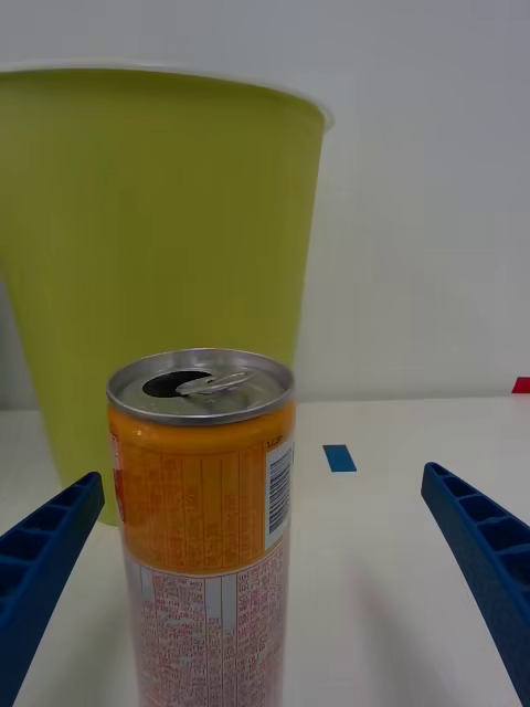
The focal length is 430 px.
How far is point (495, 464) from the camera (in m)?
0.325
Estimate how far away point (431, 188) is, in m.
0.367
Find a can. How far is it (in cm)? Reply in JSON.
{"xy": [201, 519], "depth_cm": 10.6}
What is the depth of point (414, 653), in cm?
18.3
